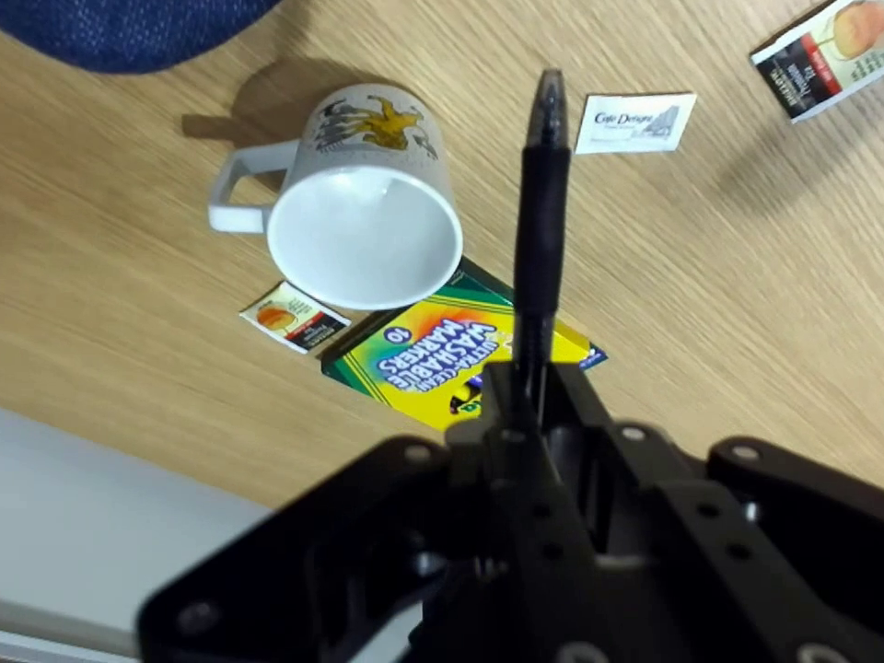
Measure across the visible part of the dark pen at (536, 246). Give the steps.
True size ≈ 1.1 cm
Endpoints: (516, 245), (563, 248)
Apparent size = √((563 - 516)² + (248 - 245)²) = 47 px
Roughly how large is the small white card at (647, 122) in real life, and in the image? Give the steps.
True size ≈ 5.6 cm
Endpoints: (581, 124), (686, 122)
Apparent size = √((686 - 581)² + (124 - 122)²) = 105 px
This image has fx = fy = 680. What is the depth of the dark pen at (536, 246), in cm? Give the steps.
Distance from the camera = focal length × true size / apparent size = 680 × 1.1 / 47 = 15.9 cm
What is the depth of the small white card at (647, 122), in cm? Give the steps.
Distance from the camera = focal length × true size / apparent size = 680 × 5.6 / 105 = 36.3 cm
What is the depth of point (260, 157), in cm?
36.2
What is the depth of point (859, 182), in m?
0.395
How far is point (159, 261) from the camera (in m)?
0.463
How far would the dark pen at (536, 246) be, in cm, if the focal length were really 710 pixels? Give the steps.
Distance from the camera = focal length × true size / apparent size = 710 × 1.1 / 47 = 16.6 cm
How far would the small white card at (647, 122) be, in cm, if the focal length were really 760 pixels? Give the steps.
Distance from the camera = focal length × true size / apparent size = 760 × 5.6 / 105 = 40.5 cm
